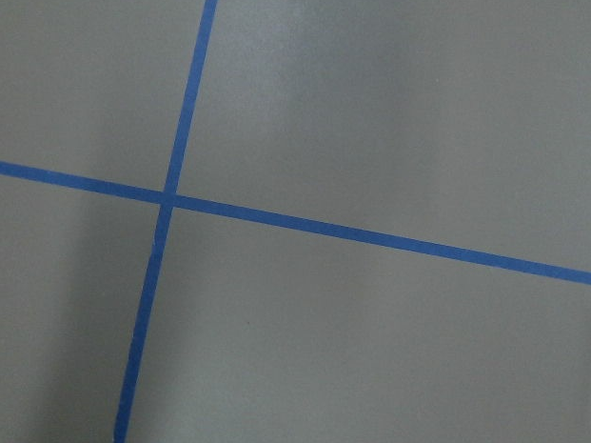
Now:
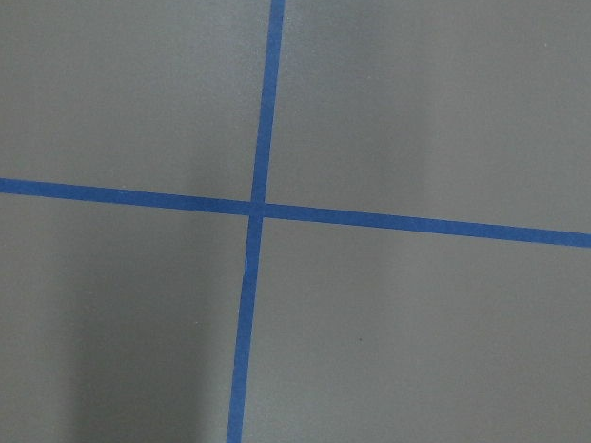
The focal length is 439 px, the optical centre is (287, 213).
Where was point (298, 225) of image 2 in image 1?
[204, 216]
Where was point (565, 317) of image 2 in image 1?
[436, 320]
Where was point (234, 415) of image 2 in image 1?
[129, 380]
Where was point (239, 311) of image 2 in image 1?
[143, 287]
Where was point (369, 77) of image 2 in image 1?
[280, 94]
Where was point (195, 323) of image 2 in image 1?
[103, 294]
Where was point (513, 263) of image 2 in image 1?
[393, 267]
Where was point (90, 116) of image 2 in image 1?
[31, 106]
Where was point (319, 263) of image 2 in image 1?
[219, 251]
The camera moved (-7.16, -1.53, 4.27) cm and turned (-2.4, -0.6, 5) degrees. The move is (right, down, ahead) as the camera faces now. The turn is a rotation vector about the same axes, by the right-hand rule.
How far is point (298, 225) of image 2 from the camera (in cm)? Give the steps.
Match in image 1: (204, 216)
Lens distortion: small
Corrected for the turn = (204, 216) rotated by (2.4, 0.6, -5) degrees = (209, 205)
Shift in x = 209 − 298 = -89 px
Pixels from centre = 209 − 287 = -78 px
Depth = (focal length × move right − pixels from centre × move ahead) ÷ shift = (439 × (-7.16) − (-78) × 4.27) ÷ (-89) = (-3143.24 − (-333.06)) ÷ (-89) = -2810.18 ÷ (-89) = 31.6 cm
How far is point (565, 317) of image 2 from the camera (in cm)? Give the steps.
Match in image 1: (436, 320)
Lens distortion: small
Corrected for the turn = (436, 320) rotated by (2.4, 0.6, -5) degrees = (448, 288)
Shift in x = 448 − 565 = -117 px
Pixels from centre = 448 − 287 = 161 px
Depth = (focal length × move right − pixels from centre × move ahead) ÷ shift = (439 × (-7.16) − 161 × 4.27) ÷ (-117) = (-3143.24 − 687.47) ÷ (-117) = -3830.71 ÷ (-117) = 32.7 cm
